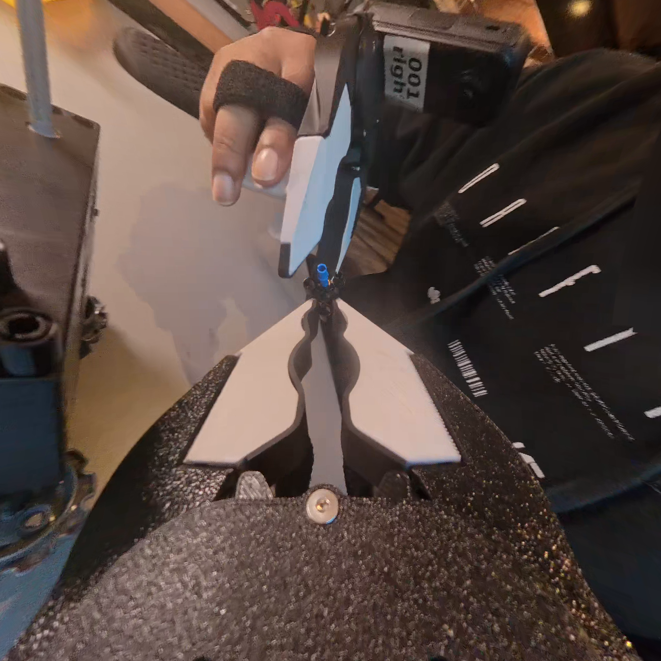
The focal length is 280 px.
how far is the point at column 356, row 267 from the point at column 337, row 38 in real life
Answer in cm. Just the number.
206.4
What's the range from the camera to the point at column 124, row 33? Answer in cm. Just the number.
32.3
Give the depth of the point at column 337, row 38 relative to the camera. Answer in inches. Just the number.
5.2
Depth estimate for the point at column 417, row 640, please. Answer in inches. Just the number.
1.5
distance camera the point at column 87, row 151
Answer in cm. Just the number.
8.7
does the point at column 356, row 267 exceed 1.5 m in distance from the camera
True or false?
True.
